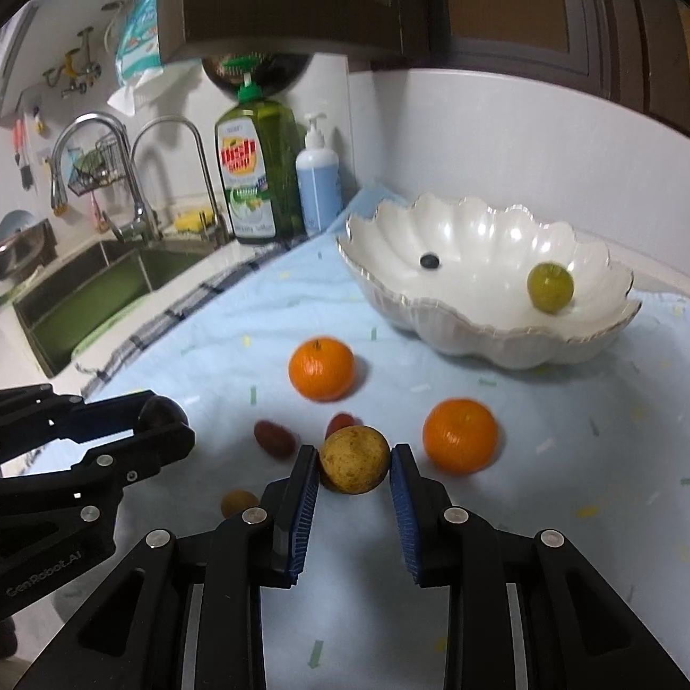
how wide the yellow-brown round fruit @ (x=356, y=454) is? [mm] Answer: 25 millimetres, roughly.
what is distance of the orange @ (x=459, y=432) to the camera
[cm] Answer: I'd say 16.5 centimetres.
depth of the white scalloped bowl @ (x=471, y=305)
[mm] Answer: Depth: 293 millimetres.
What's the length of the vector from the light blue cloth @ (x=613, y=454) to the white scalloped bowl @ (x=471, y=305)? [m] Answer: 0.185 metres
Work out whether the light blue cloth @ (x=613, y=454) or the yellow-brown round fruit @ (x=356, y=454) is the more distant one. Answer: The more distant is the light blue cloth.
